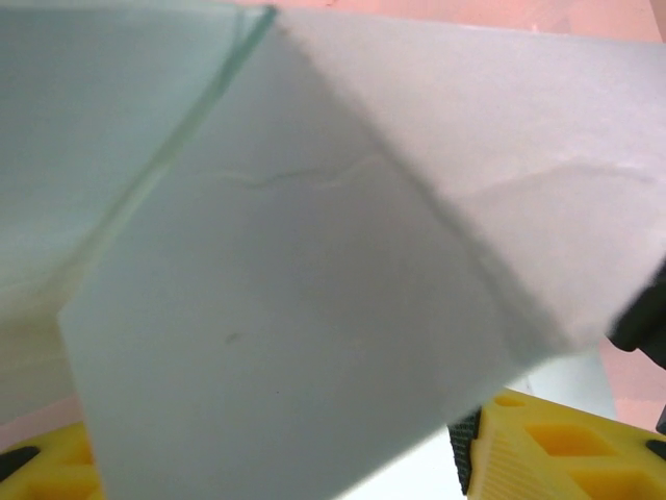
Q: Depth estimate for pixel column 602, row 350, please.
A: Somewhere near 27 cm.
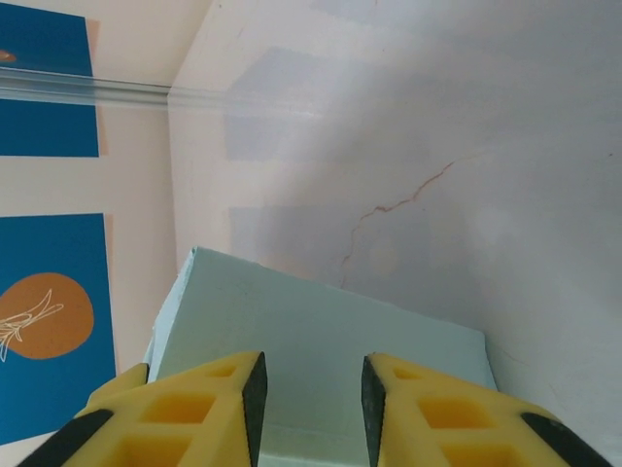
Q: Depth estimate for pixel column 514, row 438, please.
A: Somewhere near 6 cm.
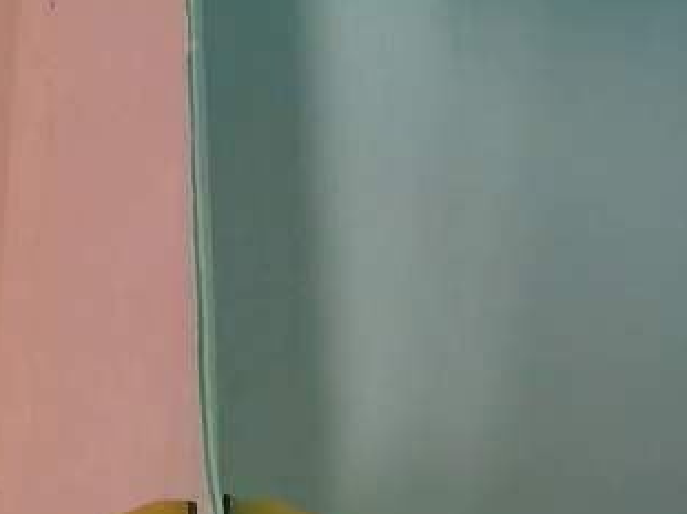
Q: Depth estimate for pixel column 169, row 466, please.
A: Somewhere near 31 cm.
